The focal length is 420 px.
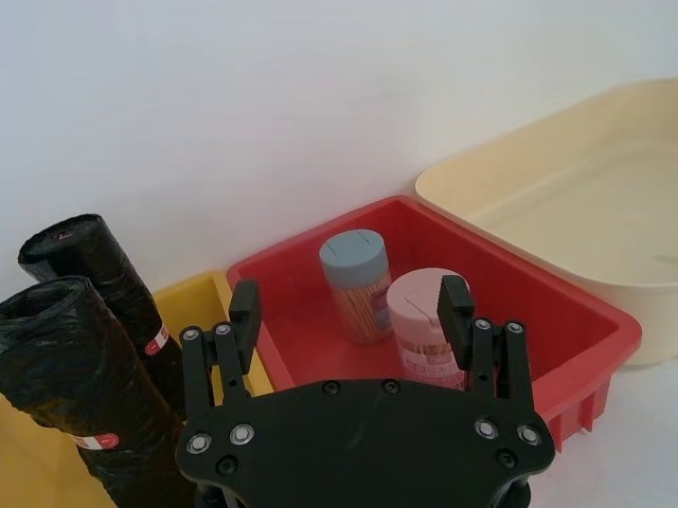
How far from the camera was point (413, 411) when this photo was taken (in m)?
0.112

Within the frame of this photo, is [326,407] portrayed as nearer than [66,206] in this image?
Yes

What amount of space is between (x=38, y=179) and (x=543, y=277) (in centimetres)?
36.2

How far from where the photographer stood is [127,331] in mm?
257

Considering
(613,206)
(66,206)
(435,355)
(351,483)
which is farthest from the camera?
(613,206)

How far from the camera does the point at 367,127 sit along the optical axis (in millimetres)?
393

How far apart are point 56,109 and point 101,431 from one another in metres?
0.226

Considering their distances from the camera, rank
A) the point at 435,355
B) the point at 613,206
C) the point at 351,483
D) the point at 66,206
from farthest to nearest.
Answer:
the point at 613,206
the point at 66,206
the point at 435,355
the point at 351,483

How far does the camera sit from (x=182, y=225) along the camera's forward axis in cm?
36.0

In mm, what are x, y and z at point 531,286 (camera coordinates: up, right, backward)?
(-26, 128, -280)

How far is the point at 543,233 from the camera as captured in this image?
0.428m

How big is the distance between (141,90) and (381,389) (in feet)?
0.975

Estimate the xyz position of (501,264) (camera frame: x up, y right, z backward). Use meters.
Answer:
(-0.012, 0.115, -0.299)

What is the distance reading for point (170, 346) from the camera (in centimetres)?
28.0

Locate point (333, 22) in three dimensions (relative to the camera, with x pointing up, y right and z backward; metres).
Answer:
(0.186, -0.006, -0.342)

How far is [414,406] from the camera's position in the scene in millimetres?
113

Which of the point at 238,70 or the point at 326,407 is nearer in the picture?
the point at 326,407

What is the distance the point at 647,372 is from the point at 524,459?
238 mm

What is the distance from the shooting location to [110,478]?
8.35 inches

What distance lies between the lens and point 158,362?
0.270m

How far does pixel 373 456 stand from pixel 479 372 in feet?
0.175

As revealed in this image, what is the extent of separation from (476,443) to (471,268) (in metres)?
0.243

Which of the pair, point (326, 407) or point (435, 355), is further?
point (435, 355)
